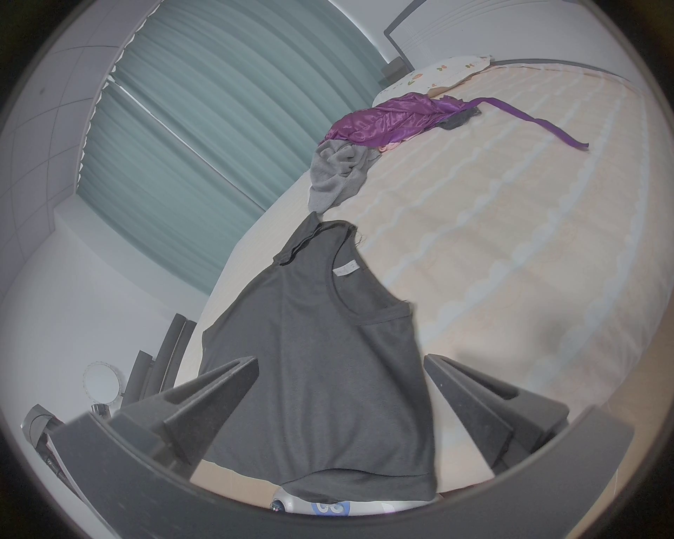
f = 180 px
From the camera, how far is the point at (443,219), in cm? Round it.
Approximately 19 cm.
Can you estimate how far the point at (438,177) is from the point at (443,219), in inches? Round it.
Approximately 4 in.
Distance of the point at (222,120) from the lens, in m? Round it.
Approximately 1.07 m.
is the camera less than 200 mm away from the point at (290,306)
No.
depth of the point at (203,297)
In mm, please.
Approximately 2228 mm.
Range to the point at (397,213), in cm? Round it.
Approximately 25 cm.
